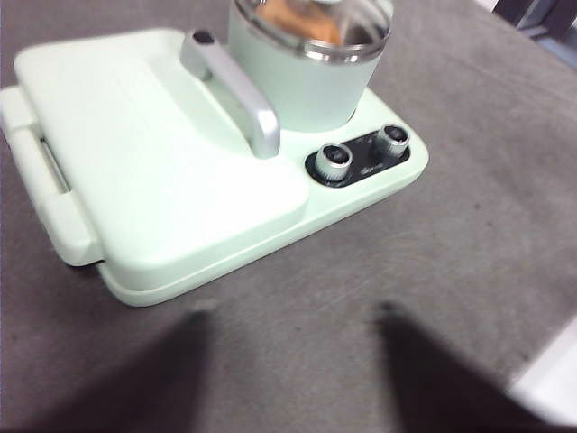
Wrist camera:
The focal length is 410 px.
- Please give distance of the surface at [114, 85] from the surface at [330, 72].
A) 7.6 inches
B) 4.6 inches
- A
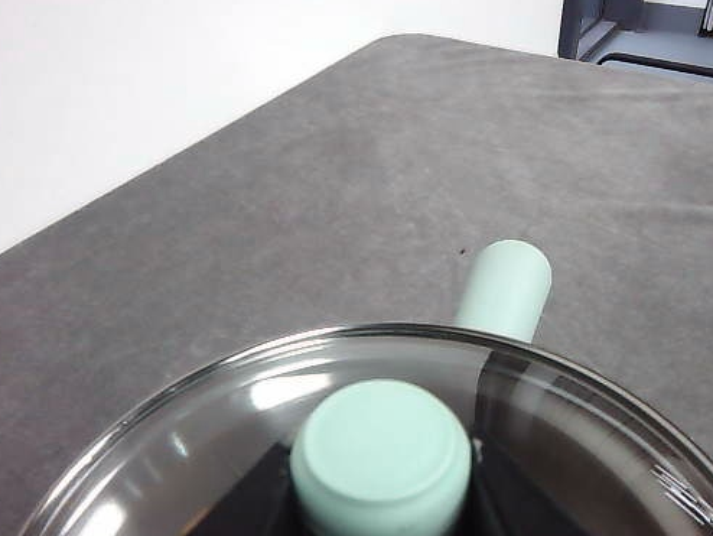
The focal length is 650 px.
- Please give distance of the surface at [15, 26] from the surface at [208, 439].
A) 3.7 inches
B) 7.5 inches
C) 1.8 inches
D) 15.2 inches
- D
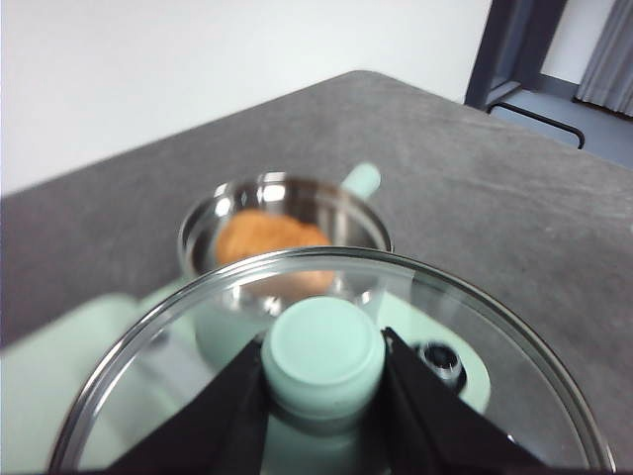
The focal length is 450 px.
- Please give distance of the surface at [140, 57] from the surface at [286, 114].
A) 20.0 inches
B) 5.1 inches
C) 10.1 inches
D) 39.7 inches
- C
